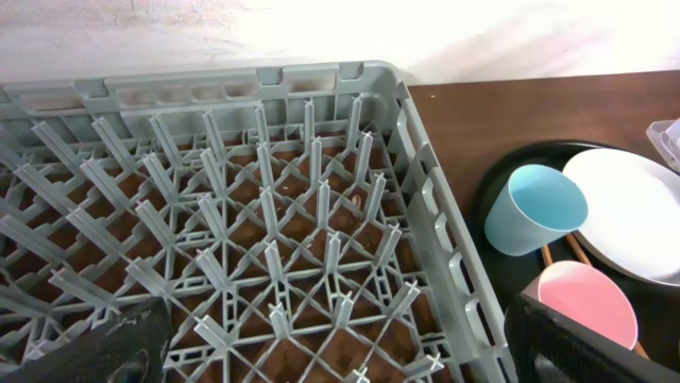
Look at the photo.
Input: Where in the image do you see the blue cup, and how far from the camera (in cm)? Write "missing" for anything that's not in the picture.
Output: (536,209), 37.0 cm
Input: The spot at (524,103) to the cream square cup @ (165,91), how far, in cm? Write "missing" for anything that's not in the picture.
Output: missing
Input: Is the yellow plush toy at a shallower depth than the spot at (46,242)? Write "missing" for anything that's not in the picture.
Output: missing
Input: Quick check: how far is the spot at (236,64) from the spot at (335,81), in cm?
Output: The distance separating the spot at (236,64) and the spot at (335,81) is roughly 15.0 cm.
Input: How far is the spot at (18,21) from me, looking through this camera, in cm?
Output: From the viewpoint of this photo, the spot at (18,21) is 38.6 cm away.
